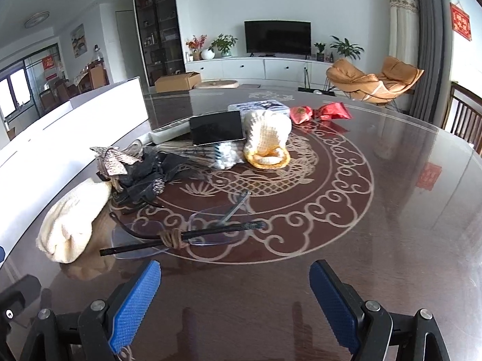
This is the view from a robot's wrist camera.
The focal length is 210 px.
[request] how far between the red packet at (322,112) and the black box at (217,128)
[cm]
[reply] It's about 21.7 centimeters.
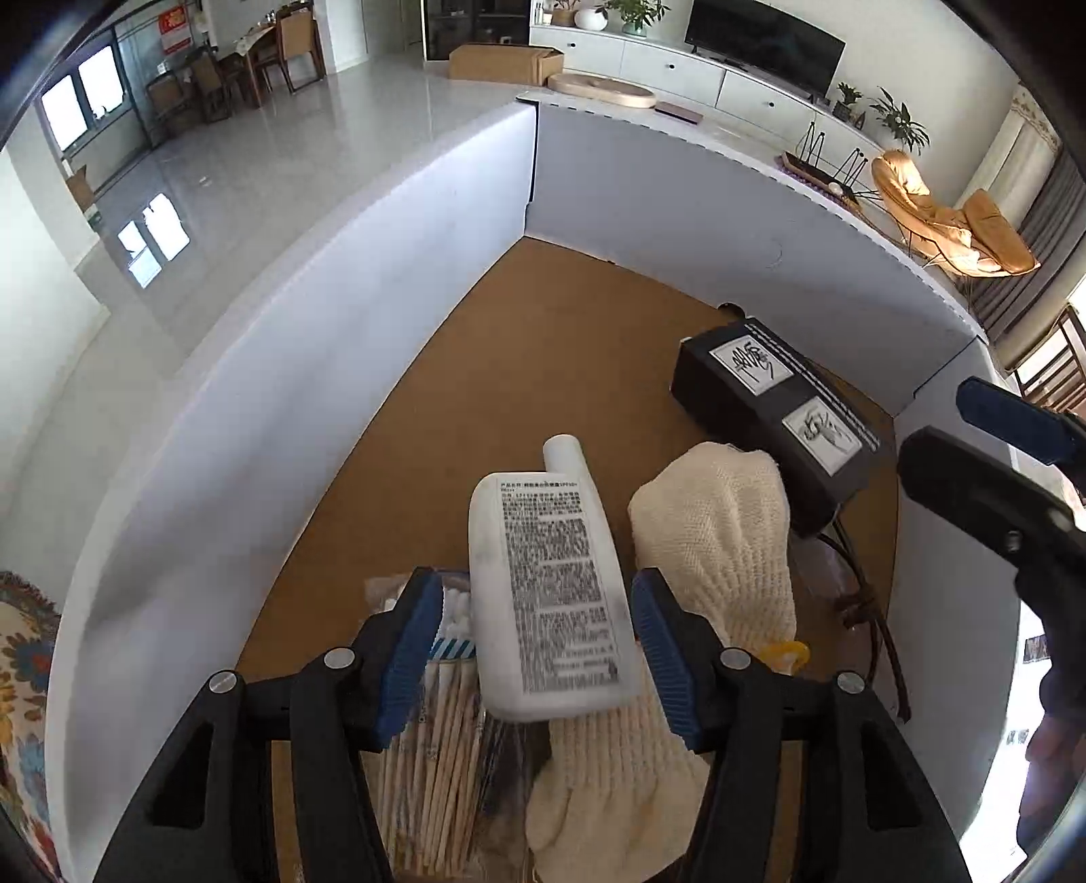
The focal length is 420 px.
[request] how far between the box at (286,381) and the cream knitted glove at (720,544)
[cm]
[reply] It's about 16.3 centimeters.
